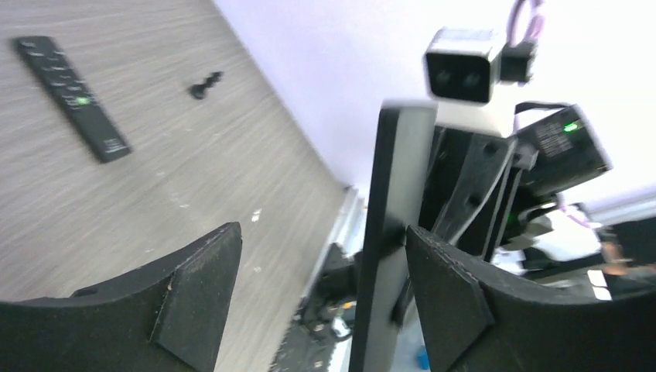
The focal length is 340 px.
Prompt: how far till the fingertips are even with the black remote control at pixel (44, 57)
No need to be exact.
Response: ~0.26 m.

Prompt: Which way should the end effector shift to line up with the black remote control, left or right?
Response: Left.

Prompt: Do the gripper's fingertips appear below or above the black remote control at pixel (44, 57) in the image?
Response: Below.

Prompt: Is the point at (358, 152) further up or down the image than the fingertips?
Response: Up.

